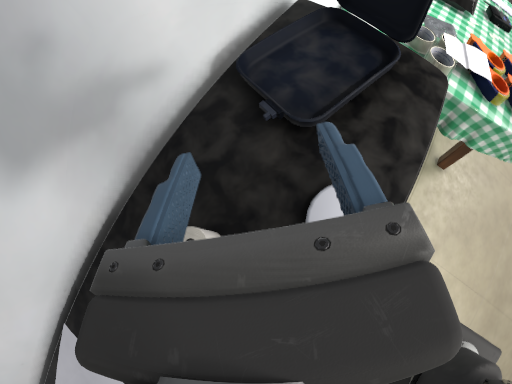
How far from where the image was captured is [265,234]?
0.07 meters

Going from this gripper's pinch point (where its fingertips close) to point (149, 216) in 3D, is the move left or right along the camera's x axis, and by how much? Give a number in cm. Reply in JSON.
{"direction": "left", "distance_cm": 5.2}

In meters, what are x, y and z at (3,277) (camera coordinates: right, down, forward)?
(-0.361, 0.122, 0.193)

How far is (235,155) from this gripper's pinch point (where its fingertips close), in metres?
0.17

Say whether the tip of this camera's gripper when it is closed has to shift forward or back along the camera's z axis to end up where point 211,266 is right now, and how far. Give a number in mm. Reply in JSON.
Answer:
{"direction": "back", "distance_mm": 87}

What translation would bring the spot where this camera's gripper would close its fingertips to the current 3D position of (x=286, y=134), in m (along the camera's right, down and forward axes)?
(0.042, -0.051, 0.165)

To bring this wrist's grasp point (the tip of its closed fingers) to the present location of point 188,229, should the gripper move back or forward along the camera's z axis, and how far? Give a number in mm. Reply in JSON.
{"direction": "forward", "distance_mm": 98}

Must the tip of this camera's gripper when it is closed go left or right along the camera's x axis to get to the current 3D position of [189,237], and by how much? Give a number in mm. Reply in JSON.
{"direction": "left", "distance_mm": 70}

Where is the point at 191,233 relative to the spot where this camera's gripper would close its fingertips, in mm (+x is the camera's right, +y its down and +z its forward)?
(-68, 71, 96)

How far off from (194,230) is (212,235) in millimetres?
27

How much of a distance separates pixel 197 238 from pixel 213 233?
0.04m

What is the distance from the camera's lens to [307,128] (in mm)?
314

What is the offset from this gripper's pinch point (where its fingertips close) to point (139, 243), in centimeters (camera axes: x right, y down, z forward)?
(-4.9, 4.9, -5.9)

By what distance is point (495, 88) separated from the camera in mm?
400

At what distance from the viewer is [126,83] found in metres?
0.26

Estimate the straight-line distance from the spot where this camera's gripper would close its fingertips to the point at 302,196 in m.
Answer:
0.16

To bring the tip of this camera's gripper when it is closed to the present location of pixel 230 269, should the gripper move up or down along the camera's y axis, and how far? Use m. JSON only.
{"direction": "down", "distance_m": 0.048}

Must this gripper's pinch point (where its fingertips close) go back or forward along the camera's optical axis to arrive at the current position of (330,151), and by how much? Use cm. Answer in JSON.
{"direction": "back", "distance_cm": 3.8}

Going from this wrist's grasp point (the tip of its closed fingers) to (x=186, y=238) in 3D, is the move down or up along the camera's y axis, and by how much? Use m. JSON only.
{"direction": "down", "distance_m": 0.076}
